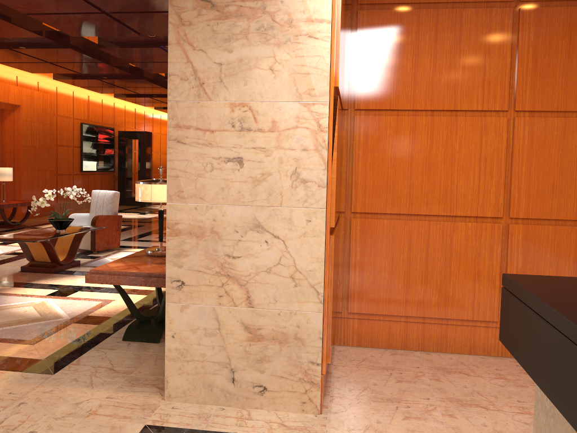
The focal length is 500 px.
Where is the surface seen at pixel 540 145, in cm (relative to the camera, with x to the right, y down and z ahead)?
(187, -38, 371)

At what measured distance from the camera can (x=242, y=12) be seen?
2.82 metres

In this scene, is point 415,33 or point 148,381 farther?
point 415,33

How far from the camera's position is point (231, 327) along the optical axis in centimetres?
294

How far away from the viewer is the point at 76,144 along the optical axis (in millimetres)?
14509

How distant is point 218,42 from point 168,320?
1.66 metres

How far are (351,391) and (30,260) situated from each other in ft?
16.7

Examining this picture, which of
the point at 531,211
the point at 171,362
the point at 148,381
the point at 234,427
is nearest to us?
the point at 234,427

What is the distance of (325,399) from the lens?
3.09 m

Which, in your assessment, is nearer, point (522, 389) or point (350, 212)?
point (522, 389)

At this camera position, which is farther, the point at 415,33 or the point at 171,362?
the point at 415,33

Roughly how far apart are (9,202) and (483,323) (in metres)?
10.0

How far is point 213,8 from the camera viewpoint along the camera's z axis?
284cm

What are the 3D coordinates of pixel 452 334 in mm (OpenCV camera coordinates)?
(1277, 1073, 3896)

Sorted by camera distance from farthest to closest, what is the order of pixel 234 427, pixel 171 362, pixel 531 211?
pixel 531 211 → pixel 171 362 → pixel 234 427

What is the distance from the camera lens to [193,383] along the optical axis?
2984 millimetres

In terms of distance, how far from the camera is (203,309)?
116 inches

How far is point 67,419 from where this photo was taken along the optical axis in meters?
2.77

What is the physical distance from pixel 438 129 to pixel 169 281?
2.26 m

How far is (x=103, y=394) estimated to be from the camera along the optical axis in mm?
3078

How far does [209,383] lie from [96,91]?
11757mm

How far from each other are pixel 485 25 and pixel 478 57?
0.24 meters

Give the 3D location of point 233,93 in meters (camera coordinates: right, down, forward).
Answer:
(-0.31, -0.59, 2.86)
